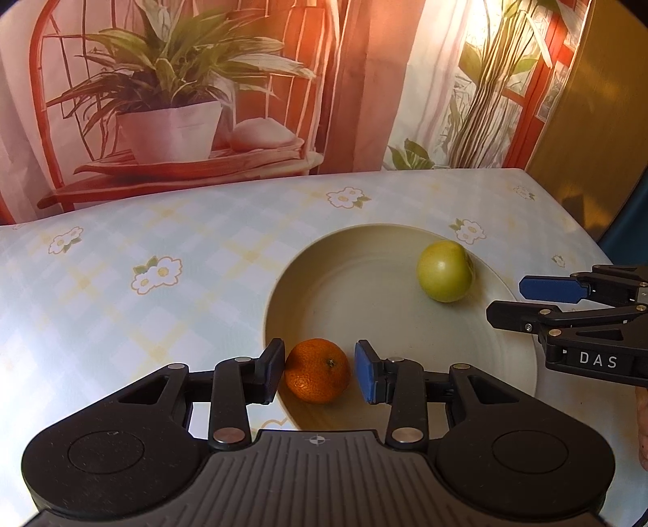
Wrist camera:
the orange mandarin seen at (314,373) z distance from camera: 15 centimeters
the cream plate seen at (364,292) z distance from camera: 23 centimeters
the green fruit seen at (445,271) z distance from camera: 20 centimeters
